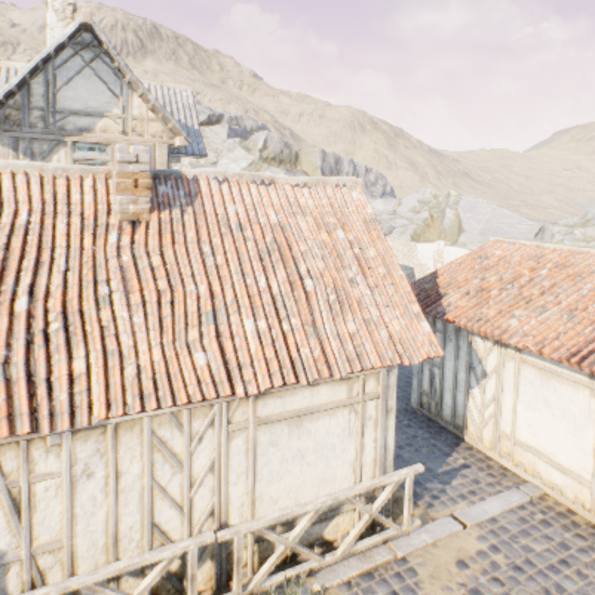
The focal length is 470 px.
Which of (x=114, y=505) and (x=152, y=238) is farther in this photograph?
(x=152, y=238)

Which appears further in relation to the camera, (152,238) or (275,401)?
(152,238)

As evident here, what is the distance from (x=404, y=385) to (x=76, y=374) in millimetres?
10331

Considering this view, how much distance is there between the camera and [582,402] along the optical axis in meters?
8.44

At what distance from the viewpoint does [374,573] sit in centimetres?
772

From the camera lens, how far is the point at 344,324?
791 centimetres

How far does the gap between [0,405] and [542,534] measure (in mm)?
8392

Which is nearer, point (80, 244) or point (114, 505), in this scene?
point (114, 505)

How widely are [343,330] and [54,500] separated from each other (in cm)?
432

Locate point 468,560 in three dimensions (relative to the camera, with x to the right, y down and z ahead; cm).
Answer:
(275, 409, 789)

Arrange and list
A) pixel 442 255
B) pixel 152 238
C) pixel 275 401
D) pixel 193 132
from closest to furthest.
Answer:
pixel 275 401 → pixel 152 238 → pixel 193 132 → pixel 442 255

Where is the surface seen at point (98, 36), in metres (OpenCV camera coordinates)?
(-5.06, -6.73, 11.96)

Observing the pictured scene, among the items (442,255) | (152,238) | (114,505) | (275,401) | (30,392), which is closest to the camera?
(30,392)

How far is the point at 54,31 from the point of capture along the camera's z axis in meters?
16.7

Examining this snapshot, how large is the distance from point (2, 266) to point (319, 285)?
4.56m

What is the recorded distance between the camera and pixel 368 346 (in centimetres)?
785

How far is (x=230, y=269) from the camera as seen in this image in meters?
7.93

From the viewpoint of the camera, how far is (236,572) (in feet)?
23.3

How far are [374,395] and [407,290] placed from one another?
2116 millimetres

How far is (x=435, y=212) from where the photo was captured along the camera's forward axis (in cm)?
3652

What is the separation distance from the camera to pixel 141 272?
291 inches

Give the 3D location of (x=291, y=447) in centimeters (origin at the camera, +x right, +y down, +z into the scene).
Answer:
(-4, 217, 748)

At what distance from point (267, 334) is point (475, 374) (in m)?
5.80
